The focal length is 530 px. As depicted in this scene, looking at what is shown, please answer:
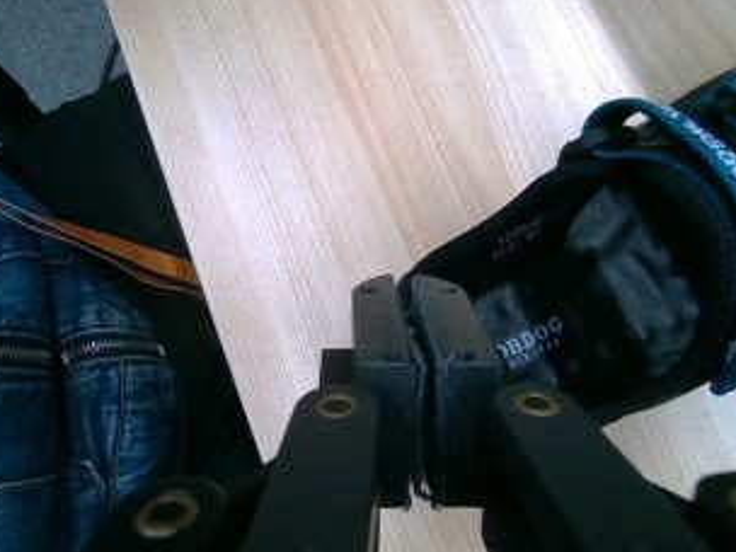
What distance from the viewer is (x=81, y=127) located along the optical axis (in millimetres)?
303

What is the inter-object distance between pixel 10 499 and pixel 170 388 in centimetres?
8.3

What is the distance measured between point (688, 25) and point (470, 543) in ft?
0.696

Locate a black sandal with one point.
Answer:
[633, 282]

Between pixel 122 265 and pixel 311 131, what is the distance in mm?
135

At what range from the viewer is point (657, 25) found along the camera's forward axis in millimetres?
206

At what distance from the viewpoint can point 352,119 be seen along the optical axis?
0.217 m

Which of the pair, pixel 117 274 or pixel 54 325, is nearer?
pixel 54 325

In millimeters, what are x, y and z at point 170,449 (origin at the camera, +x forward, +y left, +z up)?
(256, 97, -85)

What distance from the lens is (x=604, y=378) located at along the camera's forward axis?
16.5cm

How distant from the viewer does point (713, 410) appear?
183mm

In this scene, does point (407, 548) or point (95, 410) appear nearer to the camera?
point (407, 548)

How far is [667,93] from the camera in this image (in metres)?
0.202

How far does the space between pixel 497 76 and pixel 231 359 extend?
15.5 centimetres

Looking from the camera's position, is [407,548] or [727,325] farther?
[407,548]

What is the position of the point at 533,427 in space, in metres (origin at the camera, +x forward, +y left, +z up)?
(0.066, -0.021, -0.019)

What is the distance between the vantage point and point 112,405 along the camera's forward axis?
240 mm

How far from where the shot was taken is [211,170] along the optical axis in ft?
0.728
